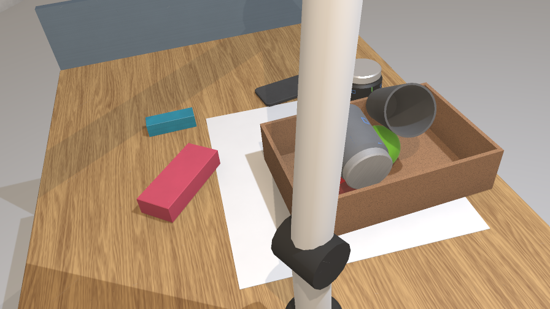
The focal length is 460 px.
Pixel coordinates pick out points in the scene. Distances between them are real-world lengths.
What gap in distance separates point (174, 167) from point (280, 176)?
7.04 inches

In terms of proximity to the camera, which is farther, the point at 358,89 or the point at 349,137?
the point at 358,89

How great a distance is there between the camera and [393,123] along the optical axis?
0.73 m

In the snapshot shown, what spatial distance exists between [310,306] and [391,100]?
41.0 centimetres

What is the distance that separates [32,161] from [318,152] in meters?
2.29

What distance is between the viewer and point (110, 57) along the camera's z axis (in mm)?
1163

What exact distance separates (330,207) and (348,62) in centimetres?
13.2

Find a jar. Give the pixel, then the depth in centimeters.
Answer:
(363, 152), 60.4 centimeters

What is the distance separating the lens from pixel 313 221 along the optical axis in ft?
1.30

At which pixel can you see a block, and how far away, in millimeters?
(170, 122), 855 millimeters

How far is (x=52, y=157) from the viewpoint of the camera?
0.84 metres

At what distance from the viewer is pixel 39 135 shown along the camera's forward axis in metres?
2.45

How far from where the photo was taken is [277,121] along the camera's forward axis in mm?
738

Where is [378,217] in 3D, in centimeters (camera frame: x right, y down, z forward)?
(14.6, 9.0, 64.9)

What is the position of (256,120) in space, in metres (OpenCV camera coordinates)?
(-0.034, -0.065, 0.874)

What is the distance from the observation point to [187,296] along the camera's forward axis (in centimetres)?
59.0

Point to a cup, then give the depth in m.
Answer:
[402, 108], 0.742 m

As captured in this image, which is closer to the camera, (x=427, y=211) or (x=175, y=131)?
(x=427, y=211)

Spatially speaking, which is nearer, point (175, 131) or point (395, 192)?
point (395, 192)

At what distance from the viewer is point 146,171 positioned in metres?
0.79
